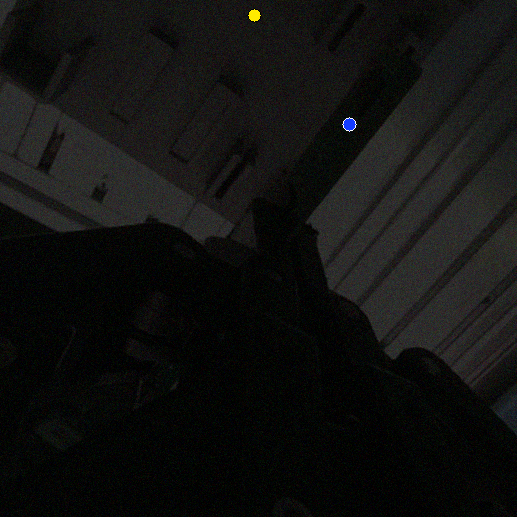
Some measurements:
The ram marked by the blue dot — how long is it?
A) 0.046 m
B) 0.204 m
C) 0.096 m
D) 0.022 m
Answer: A
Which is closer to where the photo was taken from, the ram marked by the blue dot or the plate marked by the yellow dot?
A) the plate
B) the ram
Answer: B
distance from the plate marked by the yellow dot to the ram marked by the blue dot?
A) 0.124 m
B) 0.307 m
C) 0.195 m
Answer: C
